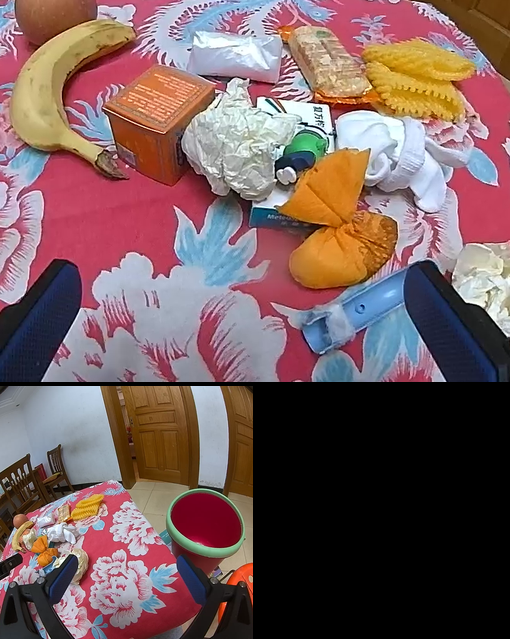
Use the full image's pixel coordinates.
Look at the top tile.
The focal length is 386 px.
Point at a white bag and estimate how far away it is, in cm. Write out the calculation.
Position in the image: (234, 54)
Edge pixels: (190, 50), (281, 60)
Span in the image = sqrt((281 - 190)^2 + (60 - 50)^2) = 92 px
Actual span: about 6.8 cm
Depth = focal length * actual span / span in the image = 386 * 6.8 / 92 = 28.5 cm
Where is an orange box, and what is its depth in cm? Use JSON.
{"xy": [158, 120], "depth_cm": 19.5}
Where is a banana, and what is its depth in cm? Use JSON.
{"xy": [49, 89], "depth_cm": 23.0}
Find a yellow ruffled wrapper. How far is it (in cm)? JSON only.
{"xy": [418, 77], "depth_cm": 28.7}
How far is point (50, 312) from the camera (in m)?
0.085
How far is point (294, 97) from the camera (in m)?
0.290
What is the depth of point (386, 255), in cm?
18.5
